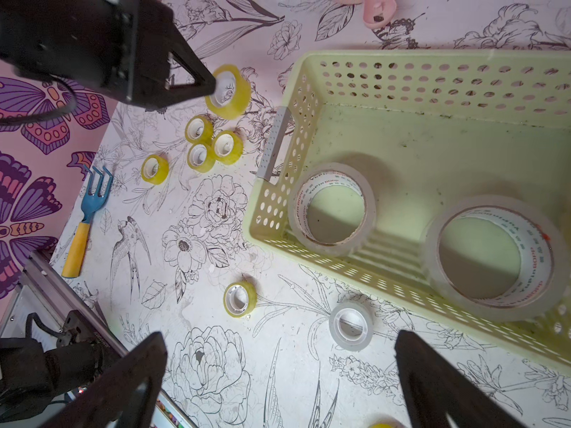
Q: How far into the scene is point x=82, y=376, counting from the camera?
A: About 36.9 centimetres.
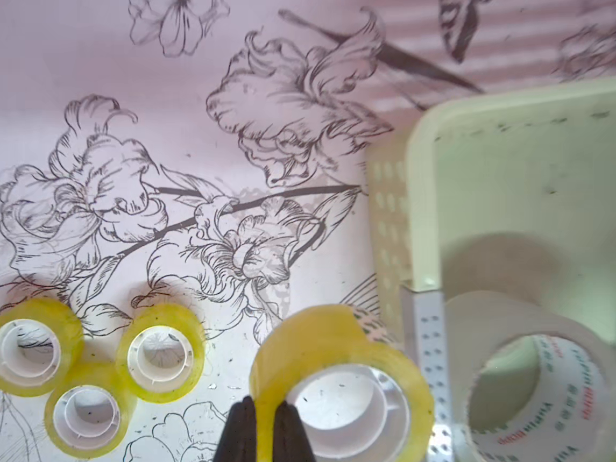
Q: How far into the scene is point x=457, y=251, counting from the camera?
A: About 23.3 centimetres.
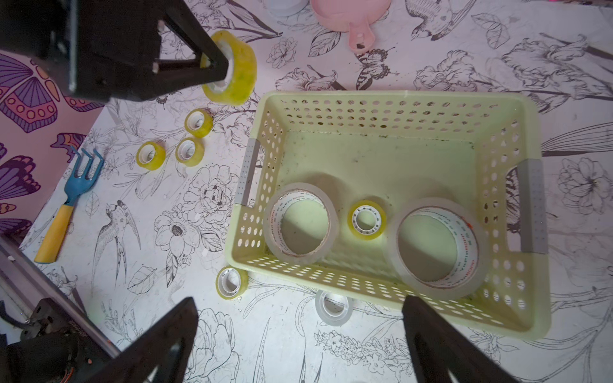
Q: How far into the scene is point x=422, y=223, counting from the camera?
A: About 28.0 centimetres.
